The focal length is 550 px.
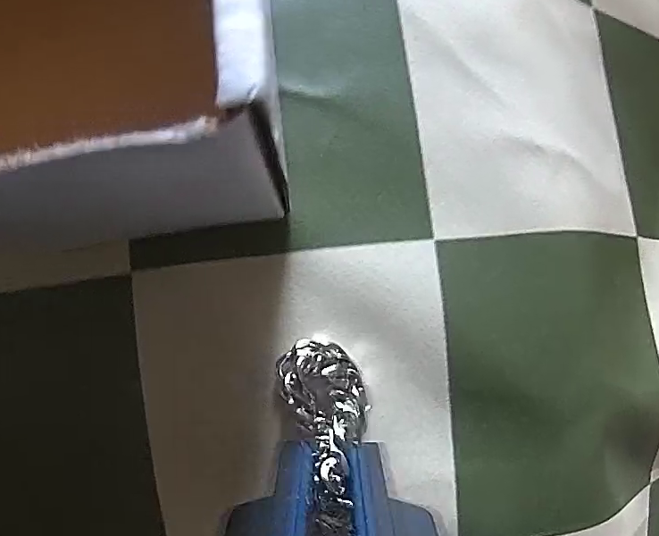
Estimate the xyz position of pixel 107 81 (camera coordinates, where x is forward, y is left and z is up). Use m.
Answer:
(0.131, 0.058, 0.050)

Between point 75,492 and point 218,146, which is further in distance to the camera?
point 75,492

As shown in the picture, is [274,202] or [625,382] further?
[625,382]

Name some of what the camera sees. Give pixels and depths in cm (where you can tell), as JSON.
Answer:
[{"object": "checked cloth", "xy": [512, 139], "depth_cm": 13.6}, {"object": "silver chain", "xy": [323, 389]}]

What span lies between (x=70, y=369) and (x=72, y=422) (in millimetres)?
14

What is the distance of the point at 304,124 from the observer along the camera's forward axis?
0.134 metres

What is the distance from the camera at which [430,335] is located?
5.11 inches

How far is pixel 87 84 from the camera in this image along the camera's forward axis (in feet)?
0.431

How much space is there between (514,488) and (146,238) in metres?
0.112

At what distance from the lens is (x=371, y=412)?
128 millimetres

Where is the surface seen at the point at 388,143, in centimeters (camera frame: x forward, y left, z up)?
(13.4, -1.5, 3.1)

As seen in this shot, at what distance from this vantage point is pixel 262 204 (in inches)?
4.34

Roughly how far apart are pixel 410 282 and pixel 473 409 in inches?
1.37

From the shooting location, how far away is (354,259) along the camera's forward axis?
0.430 ft

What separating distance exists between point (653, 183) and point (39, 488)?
0.688 ft

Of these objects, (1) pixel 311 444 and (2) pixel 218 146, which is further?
(1) pixel 311 444

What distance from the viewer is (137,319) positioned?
13.0 centimetres

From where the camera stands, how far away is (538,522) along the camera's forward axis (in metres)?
0.127
